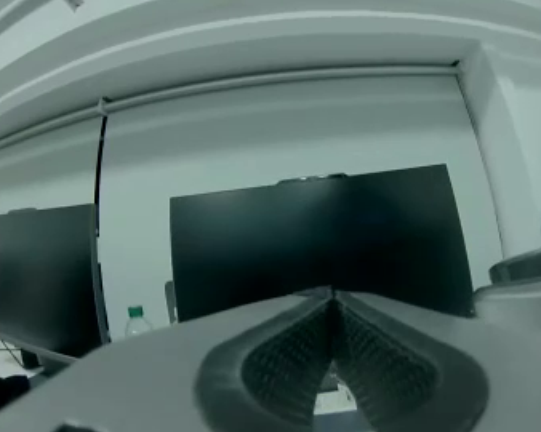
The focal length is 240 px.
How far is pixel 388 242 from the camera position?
0.372 meters

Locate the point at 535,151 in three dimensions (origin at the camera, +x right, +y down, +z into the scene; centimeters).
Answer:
(98.6, -21.6, 54.4)

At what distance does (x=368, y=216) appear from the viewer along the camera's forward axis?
382 millimetres

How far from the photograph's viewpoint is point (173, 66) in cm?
84.3

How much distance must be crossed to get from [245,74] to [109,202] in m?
0.781

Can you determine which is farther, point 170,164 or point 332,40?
point 170,164

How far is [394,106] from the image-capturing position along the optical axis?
835mm

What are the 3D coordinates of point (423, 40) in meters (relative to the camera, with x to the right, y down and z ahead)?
(0.577, -0.696, 0.670)

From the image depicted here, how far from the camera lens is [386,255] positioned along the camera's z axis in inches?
14.59

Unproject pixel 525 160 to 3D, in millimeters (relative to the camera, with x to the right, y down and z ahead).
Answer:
(913, -173, 552)

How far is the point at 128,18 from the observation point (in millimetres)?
755

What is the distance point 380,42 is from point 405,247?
0.826m

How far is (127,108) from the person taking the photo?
1.008m

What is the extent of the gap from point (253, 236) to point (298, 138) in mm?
590

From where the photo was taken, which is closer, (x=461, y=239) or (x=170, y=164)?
(x=461, y=239)

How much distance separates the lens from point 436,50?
2.327 ft

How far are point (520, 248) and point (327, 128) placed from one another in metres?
0.923

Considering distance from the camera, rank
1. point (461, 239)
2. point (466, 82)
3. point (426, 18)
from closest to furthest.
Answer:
point (461, 239), point (426, 18), point (466, 82)

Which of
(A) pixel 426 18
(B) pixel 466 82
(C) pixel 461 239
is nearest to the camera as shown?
(C) pixel 461 239

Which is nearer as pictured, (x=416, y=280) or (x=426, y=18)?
(x=416, y=280)

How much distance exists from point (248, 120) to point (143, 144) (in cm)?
46.6

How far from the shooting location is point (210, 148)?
934 millimetres

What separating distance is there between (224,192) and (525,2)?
5.268 feet
